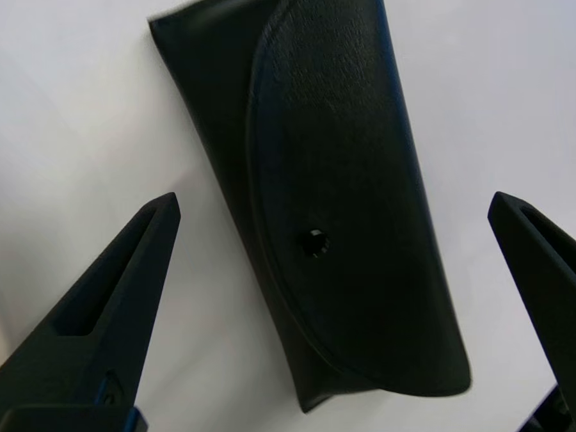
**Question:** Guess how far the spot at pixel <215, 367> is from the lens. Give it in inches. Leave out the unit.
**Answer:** 6.6

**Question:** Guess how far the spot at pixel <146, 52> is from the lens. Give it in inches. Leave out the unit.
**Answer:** 5.6

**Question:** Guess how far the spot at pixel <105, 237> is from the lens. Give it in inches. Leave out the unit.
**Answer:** 5.8

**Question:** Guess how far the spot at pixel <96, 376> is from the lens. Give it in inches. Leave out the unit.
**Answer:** 2.8

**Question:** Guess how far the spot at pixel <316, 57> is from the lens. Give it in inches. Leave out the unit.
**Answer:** 4.7

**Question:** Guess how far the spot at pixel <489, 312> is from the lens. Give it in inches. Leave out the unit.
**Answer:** 8.4

